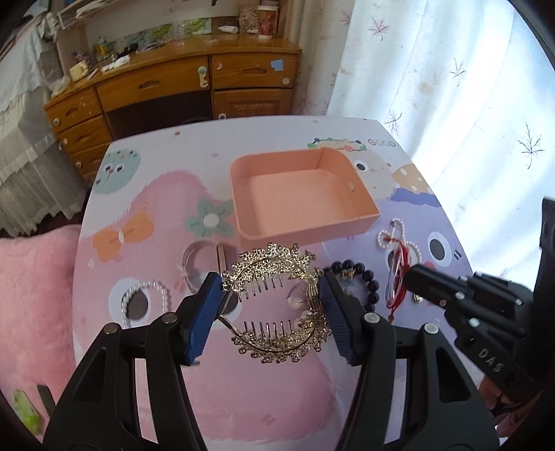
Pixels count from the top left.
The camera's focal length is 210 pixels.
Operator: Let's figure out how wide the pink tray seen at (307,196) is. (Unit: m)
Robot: Roughly 0.186 m.
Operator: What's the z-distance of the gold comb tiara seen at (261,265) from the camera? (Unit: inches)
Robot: 5.1 in from the camera.
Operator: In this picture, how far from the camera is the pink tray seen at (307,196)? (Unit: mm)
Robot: Looks like 314 mm.
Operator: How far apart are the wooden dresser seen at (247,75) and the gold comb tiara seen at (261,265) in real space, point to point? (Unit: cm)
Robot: Best guess: 81.2 cm.
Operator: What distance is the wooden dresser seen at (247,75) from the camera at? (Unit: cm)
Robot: 69.2 cm from the camera.
